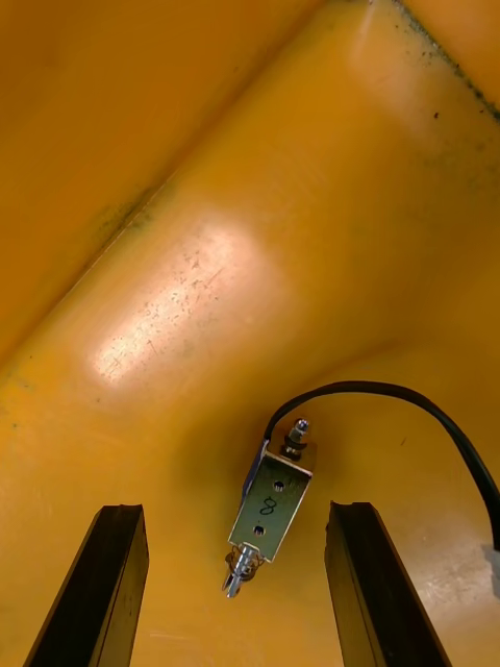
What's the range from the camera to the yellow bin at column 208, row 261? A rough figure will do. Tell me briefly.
The depth of the yellow bin at column 208, row 261 is 4 inches.

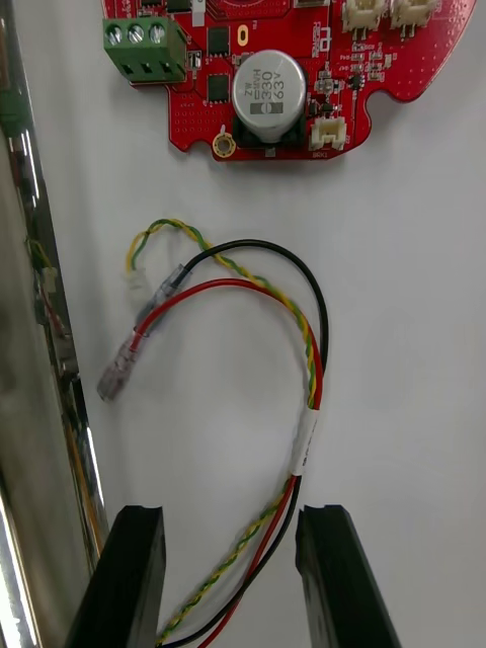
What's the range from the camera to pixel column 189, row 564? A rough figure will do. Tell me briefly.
The depth of pixel column 189, row 564 is 6 inches.

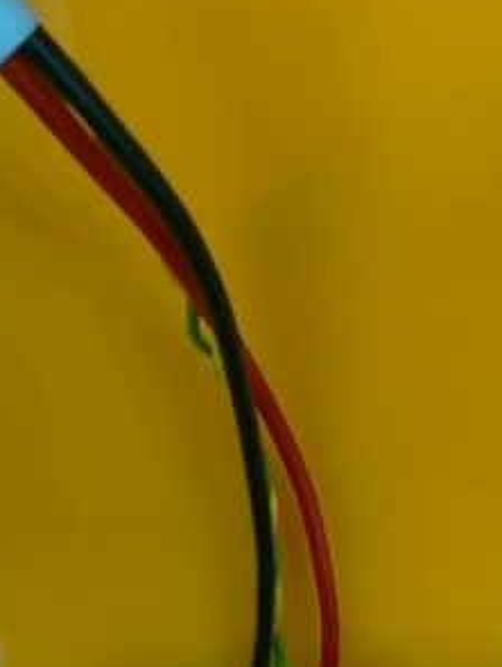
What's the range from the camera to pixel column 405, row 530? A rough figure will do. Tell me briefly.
The depth of pixel column 405, row 530 is 4 inches.

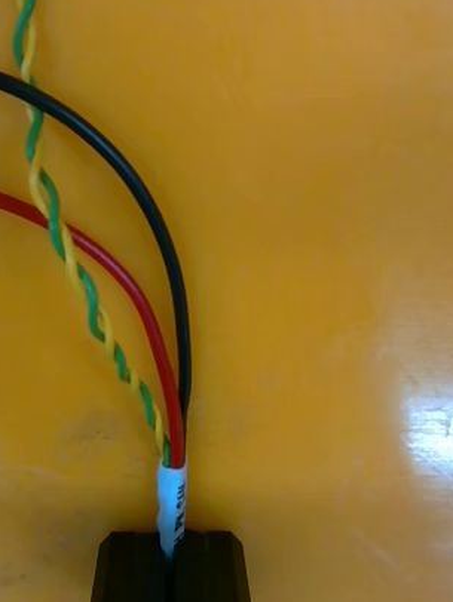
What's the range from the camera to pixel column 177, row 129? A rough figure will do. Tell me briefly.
The depth of pixel column 177, row 129 is 3 inches.

